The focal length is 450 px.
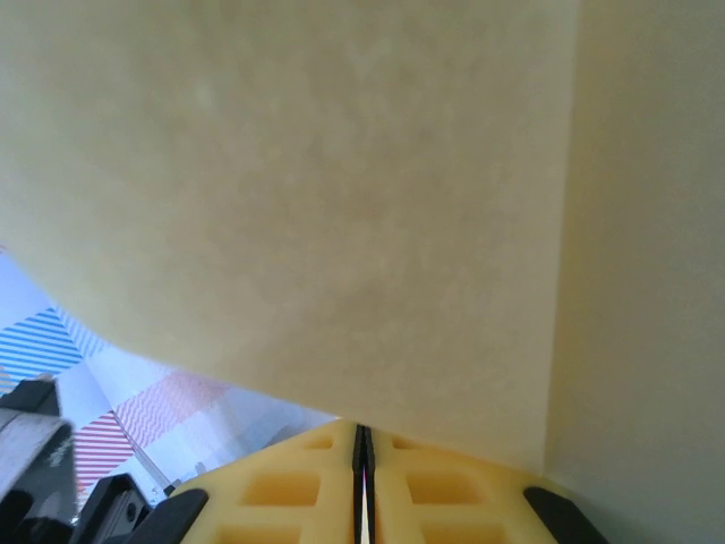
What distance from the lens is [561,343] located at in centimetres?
5.2

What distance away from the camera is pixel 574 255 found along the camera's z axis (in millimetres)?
46

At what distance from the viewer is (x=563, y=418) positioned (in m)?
0.057

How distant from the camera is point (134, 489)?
0.158 metres

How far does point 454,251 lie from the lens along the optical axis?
0.182 feet

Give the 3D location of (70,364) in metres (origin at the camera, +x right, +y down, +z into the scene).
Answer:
(-0.380, 0.120, 0.586)

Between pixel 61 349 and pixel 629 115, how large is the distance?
688mm

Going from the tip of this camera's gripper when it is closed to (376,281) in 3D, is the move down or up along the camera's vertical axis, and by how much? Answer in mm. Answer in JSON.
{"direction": "up", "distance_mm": 34}

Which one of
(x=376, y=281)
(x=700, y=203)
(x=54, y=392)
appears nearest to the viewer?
(x=700, y=203)

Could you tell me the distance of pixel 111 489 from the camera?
152 millimetres

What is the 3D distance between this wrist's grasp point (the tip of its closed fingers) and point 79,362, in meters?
0.629

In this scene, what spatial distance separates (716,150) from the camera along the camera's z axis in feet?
0.112

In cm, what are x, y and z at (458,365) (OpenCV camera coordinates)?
(1.4, 1.3, 6.4)

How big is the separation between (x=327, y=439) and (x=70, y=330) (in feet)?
2.051

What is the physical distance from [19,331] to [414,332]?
653 mm

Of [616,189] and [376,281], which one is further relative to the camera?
[376,281]

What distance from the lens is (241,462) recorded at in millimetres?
70

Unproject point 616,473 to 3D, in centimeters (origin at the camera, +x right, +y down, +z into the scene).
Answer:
(3.2, 2.5, 5.5)

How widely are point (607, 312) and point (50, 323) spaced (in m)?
0.673

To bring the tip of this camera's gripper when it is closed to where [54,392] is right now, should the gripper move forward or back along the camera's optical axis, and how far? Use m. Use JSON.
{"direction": "forward", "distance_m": 0.021}

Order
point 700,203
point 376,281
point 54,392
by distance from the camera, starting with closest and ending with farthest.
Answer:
point 700,203, point 376,281, point 54,392

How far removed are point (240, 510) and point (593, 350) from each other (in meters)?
0.048

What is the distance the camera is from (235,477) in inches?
2.59

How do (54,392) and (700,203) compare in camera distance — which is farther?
(54,392)

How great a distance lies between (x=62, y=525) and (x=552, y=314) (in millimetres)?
125

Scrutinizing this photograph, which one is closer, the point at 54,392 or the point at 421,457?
the point at 421,457

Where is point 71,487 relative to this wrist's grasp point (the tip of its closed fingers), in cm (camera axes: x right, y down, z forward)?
(-7.0, 1.7, 1.4)
